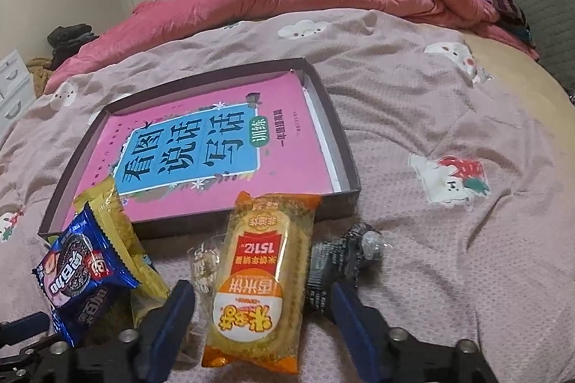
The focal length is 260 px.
the orange rice-cracker pack @ (261, 276) grasp width: 0.046 meters
far object the bedspread @ (221, 6) vs the orange rice-cracker pack @ (261, 276): the bedspread
direct distance the orange rice-cracker pack @ (261, 276)–the bedspread @ (221, 6): 0.725 meters
